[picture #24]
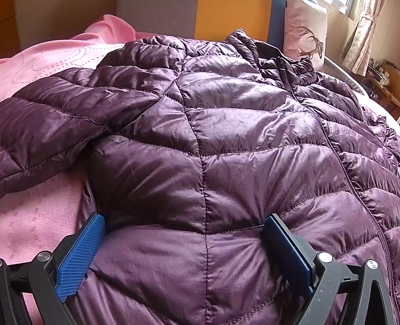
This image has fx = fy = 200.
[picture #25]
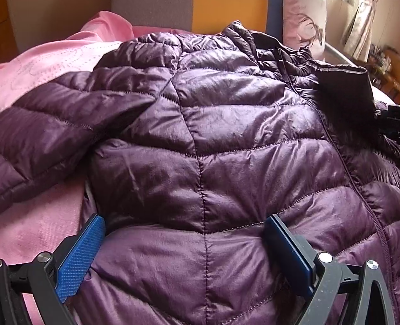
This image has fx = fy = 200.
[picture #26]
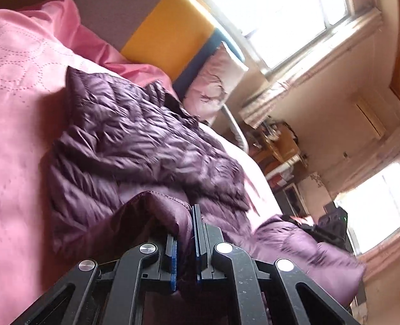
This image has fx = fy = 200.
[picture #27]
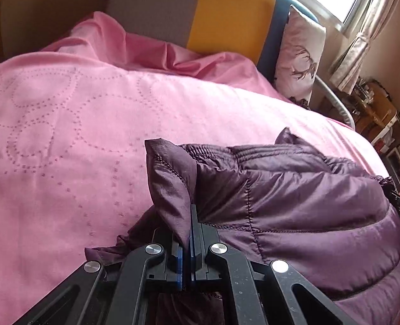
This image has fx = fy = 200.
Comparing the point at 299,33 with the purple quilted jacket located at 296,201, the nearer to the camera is the purple quilted jacket located at 296,201.
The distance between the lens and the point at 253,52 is 832mm.
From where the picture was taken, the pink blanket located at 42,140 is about 153mm away.
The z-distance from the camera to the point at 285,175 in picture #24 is 122mm.
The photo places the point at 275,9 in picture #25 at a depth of 699mm.
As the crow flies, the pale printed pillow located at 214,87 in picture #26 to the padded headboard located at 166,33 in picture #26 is 422mm.
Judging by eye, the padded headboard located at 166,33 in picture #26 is 849mm from the camera.
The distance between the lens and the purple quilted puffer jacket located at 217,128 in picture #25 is 132mm.
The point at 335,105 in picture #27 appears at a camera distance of 854mm.
